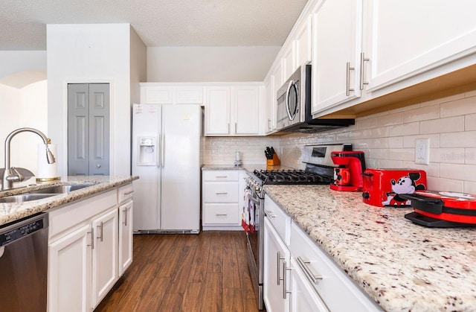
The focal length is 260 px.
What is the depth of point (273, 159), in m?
3.967
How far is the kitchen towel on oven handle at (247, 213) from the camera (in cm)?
219.9
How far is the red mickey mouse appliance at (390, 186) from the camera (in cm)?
110.1
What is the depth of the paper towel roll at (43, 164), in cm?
179.7
